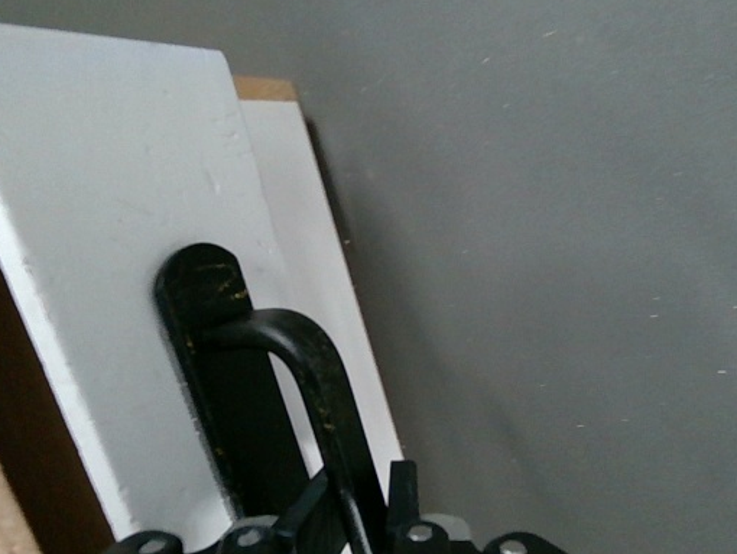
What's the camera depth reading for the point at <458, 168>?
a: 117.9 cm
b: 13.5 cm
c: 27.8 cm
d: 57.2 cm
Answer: c
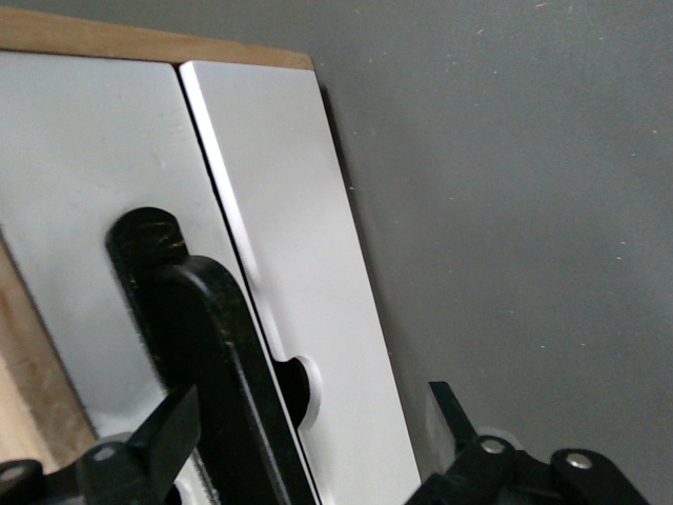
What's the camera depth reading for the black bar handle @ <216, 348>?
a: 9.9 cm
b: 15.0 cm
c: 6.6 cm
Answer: b
